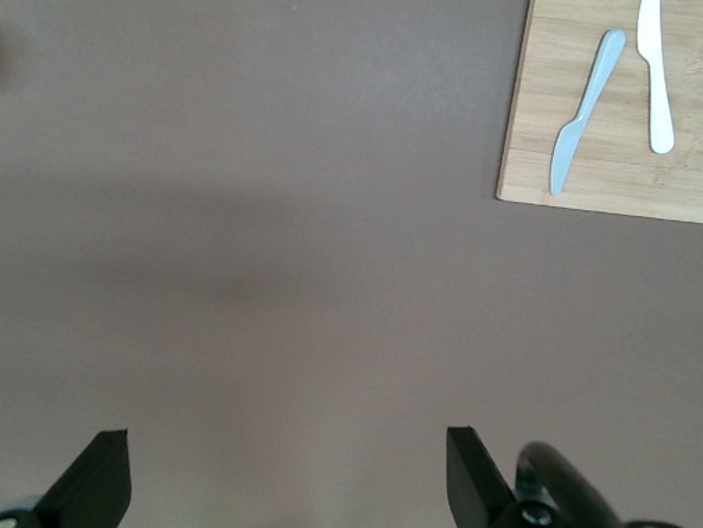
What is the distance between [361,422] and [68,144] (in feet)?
1.50

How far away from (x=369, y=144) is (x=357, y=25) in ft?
0.40

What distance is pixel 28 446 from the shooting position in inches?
25.25

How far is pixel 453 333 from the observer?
2.073ft

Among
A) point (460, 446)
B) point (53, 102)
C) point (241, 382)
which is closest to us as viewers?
point (460, 446)

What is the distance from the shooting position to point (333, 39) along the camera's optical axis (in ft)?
1.78

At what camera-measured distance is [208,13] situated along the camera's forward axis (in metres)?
0.53

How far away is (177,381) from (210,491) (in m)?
0.15

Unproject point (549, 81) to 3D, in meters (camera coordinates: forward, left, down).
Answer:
(0.556, -0.203, -0.188)

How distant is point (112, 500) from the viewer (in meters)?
0.14

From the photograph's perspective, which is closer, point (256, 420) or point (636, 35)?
point (636, 35)

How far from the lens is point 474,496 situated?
0.12 metres

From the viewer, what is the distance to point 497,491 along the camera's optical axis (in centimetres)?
11.9

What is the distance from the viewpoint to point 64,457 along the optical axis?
2.124 ft

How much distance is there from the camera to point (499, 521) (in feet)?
0.35

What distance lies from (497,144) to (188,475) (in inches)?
21.02

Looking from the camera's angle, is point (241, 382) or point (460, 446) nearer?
point (460, 446)

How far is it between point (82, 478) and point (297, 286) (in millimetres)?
488

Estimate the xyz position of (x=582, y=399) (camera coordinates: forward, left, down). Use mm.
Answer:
(661, -274, 160)

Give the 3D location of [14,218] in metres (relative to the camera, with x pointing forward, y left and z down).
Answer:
(0.572, 0.373, -0.051)

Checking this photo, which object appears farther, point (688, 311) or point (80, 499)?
point (688, 311)

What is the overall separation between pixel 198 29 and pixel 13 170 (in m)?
0.25

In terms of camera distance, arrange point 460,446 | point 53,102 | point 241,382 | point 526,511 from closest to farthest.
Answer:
1. point 526,511
2. point 460,446
3. point 53,102
4. point 241,382
